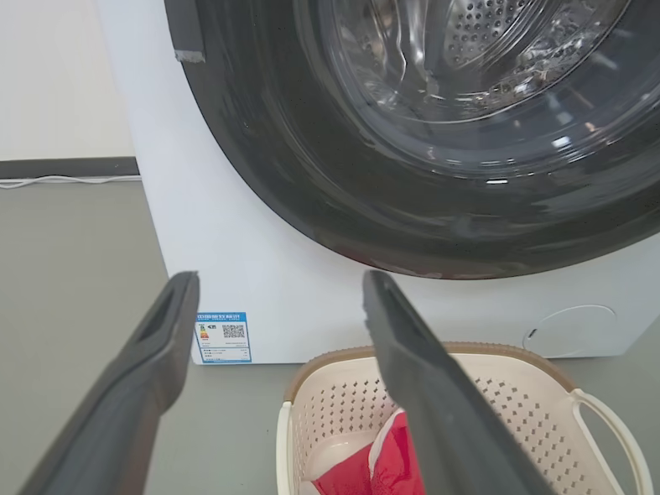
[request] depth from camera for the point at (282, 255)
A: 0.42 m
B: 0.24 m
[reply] A
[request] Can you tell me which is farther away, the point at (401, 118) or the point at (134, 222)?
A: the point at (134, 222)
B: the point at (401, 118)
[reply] A
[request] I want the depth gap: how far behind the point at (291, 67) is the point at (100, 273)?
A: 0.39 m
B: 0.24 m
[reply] A
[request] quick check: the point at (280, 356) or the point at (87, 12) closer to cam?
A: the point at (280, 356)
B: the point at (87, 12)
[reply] A
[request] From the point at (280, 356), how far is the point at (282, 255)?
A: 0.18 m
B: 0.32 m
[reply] A
